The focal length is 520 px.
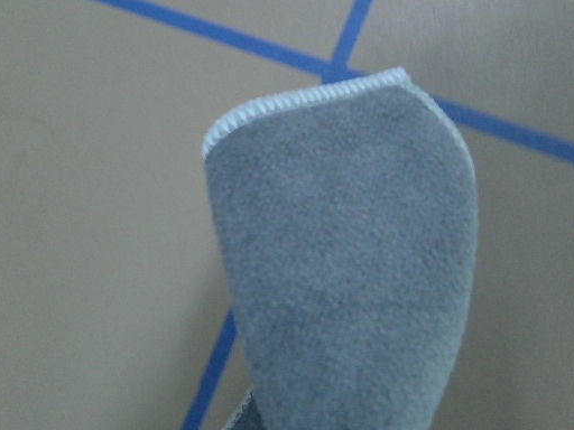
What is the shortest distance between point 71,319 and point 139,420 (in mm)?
71

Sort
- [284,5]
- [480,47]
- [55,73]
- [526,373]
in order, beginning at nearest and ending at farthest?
1. [526,373]
2. [480,47]
3. [284,5]
4. [55,73]

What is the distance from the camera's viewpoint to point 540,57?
27.7 centimetres

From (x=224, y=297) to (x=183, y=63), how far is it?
142 mm

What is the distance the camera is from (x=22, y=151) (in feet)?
1.060

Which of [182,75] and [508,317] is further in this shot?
[182,75]

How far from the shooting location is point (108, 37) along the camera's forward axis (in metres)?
0.322

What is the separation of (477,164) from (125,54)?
21.8cm

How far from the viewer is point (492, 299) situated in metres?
0.269

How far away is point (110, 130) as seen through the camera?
31.5 centimetres

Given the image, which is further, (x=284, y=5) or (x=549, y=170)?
(x=284, y=5)

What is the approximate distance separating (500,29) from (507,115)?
48mm

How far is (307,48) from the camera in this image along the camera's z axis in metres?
0.299

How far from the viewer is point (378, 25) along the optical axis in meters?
0.294

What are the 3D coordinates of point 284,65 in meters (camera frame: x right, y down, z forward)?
(-0.002, -0.087, 0.301)

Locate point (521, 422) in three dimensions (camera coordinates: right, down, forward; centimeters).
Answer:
(11.7, 10.4, 26.0)

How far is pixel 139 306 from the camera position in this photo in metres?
0.300
